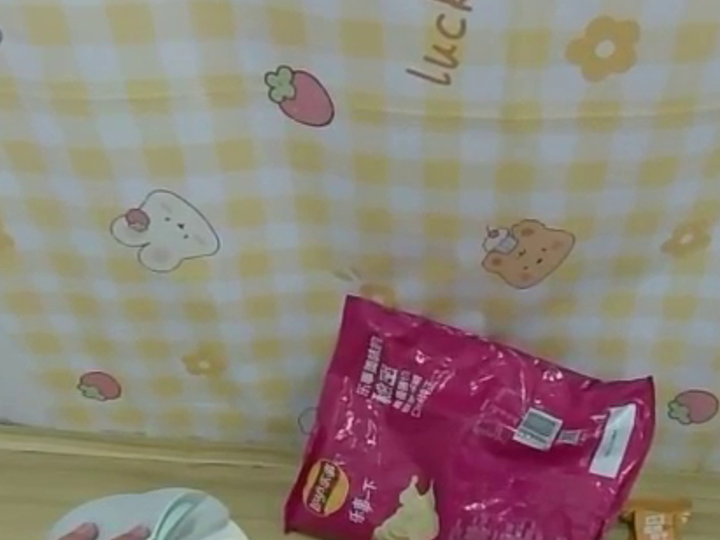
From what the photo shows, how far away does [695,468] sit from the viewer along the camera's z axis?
2.256 feet

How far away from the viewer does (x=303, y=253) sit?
62.0cm

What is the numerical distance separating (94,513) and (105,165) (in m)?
0.250

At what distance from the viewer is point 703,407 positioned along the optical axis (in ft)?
2.110

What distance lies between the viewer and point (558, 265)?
59.7 cm

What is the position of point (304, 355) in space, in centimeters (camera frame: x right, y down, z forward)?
(-4.5, 7.9, 67.8)

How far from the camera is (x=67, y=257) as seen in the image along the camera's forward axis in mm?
622

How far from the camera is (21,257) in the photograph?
62.9 centimetres

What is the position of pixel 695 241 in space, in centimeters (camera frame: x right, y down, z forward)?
(24.4, -2.3, 58.8)

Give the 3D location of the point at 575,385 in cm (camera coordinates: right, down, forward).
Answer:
(16.8, 9.8, 61.8)

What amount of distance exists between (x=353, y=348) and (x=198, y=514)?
226 mm

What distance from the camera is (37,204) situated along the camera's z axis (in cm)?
59.8

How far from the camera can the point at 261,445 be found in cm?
73.3

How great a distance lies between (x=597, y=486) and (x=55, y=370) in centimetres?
46.1

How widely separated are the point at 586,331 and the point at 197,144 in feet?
1.087

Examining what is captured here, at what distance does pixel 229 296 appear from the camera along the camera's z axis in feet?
2.095

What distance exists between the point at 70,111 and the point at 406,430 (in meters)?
0.332
